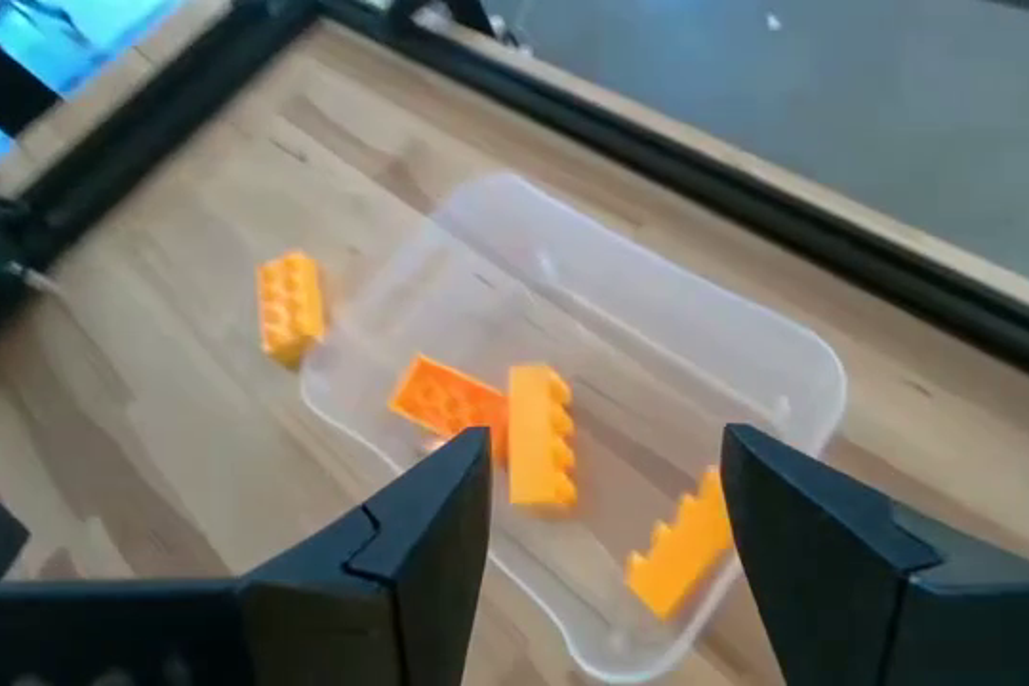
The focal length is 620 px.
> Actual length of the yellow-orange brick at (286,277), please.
Around 0.072 metres
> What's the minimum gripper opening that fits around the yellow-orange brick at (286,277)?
Around 0.036 metres
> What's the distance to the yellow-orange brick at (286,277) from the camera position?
Around 0.382 metres
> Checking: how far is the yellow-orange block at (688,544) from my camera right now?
Around 0.248 metres
